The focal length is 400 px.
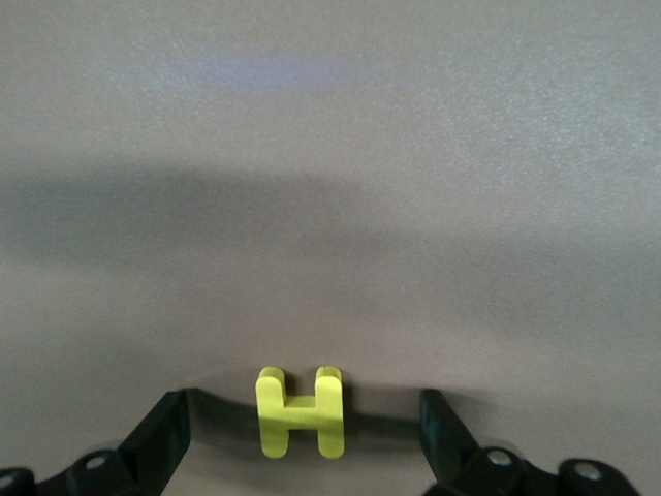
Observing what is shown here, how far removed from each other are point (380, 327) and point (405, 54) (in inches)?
3.44

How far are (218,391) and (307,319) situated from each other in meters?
0.043

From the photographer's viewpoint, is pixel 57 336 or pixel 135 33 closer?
pixel 135 33

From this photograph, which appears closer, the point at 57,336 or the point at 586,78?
the point at 586,78

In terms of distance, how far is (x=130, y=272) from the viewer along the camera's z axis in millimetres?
138

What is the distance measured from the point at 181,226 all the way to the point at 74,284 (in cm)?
4.6

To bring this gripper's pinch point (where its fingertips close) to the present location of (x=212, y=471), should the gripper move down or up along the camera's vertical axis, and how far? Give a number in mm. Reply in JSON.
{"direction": "down", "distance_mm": 25}

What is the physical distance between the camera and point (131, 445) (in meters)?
0.113

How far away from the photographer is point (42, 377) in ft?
0.486

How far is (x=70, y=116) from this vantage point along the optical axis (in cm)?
12.9

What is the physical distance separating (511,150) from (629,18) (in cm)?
4.8

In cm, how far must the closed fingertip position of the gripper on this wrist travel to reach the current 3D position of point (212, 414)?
3.8

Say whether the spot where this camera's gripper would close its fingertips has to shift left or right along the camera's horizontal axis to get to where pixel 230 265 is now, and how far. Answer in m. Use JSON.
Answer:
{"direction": "left", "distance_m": 0.024}

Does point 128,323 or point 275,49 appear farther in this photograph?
point 128,323

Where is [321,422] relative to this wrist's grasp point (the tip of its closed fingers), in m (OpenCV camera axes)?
(0.007, -0.001, -0.027)

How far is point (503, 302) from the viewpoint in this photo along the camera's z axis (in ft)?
0.435

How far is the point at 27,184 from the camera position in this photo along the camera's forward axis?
13.4cm

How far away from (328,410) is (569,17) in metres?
0.143

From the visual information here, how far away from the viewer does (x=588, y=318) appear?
132 millimetres

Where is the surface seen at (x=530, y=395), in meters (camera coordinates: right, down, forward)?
(0.069, 0.051, 0.138)

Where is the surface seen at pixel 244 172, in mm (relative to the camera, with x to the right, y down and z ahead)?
(-29, -25, 129)

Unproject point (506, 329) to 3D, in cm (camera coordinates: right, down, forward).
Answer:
(5.9, 2.7, 13.4)

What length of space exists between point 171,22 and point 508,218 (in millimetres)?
122

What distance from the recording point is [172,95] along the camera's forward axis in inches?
4.96

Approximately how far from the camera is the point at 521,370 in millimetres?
137
